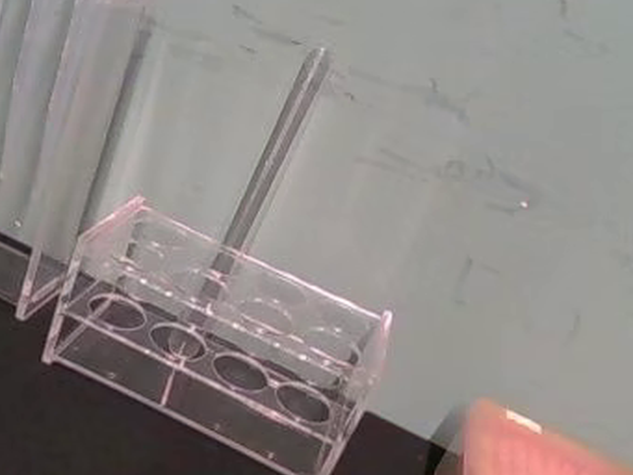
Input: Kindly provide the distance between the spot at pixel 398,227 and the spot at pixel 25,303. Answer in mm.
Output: Roughly 204 mm.
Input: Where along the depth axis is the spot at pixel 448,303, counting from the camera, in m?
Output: Roughly 0.413 m.
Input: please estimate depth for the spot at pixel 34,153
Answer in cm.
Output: Roughly 42.5 cm.
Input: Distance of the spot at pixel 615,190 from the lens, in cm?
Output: Roughly 37.7 cm.
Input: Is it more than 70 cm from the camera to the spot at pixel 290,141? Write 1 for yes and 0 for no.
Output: 0
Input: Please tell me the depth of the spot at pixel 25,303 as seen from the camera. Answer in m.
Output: Roughly 0.374 m.
